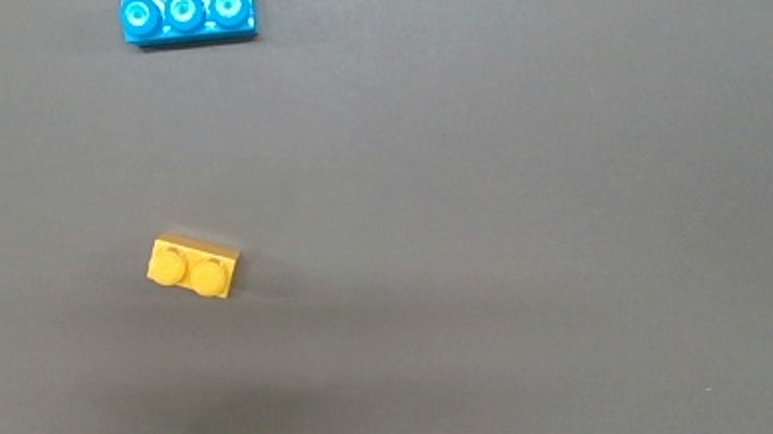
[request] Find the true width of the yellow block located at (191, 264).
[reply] 4.0 cm
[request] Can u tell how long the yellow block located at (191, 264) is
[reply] 6.2 cm
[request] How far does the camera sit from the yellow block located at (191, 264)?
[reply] 57.2 cm
